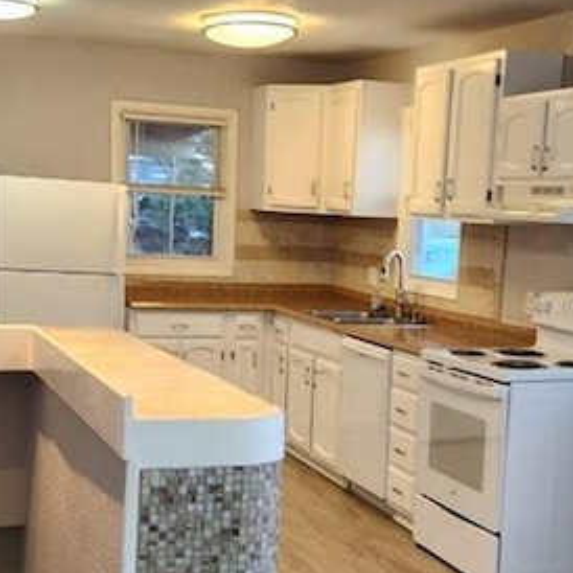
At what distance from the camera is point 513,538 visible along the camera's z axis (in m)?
4.04

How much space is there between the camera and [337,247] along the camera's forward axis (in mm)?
7362

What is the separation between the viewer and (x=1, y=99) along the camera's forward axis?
670 centimetres

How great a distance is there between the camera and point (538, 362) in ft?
14.2

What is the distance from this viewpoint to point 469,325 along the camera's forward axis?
220 inches

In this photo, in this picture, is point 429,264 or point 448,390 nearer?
point 448,390

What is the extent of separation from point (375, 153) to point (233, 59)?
1.38 meters

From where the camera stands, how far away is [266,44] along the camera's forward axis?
18.2 feet

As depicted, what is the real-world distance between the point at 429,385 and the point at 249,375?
2.16 m

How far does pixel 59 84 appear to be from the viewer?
680 cm

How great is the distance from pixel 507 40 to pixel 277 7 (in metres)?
1.16

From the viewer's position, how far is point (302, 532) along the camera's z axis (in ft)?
15.8

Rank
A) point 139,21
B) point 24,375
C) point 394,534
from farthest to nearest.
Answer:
point 139,21 > point 394,534 > point 24,375

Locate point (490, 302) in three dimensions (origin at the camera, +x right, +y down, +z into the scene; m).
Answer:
(1.03, 0.08, 5.42)

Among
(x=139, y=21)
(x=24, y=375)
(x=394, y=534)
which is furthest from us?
(x=139, y=21)

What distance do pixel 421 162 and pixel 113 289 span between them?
6.34 feet

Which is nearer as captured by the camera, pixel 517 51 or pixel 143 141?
pixel 517 51

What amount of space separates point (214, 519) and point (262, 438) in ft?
0.66

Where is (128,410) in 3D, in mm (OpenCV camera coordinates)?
(-327, 259, 2222)

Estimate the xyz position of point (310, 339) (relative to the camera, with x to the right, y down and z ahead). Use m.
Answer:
(0.14, 0.30, 5.96)

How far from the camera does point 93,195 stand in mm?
6166

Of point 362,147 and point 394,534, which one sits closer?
point 394,534

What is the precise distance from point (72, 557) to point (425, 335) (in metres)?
2.79
